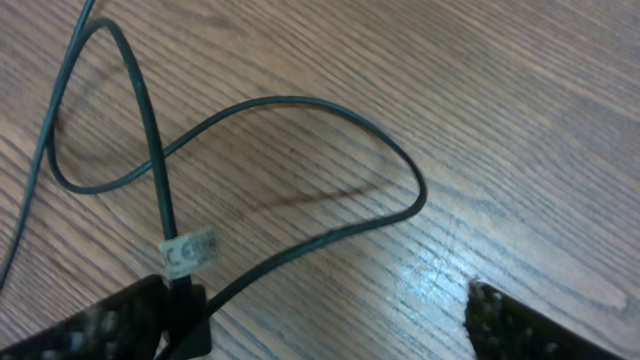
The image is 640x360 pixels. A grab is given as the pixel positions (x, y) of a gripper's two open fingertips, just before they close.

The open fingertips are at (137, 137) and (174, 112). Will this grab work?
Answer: Yes

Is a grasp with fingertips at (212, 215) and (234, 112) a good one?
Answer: No

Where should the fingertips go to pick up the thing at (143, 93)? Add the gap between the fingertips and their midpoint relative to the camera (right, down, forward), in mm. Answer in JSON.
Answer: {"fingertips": [[134, 141], [170, 106]], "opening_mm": 26, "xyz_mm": [-88, -30, 170]}

